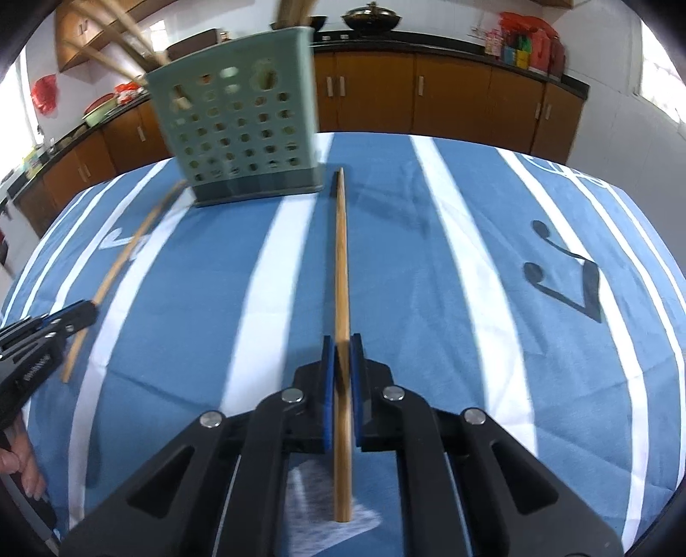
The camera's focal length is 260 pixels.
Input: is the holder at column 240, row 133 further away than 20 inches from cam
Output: no
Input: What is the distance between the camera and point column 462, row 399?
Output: 4.3 inches
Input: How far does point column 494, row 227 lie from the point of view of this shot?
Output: 7.4 inches
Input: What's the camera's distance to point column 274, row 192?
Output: 8.6 inches
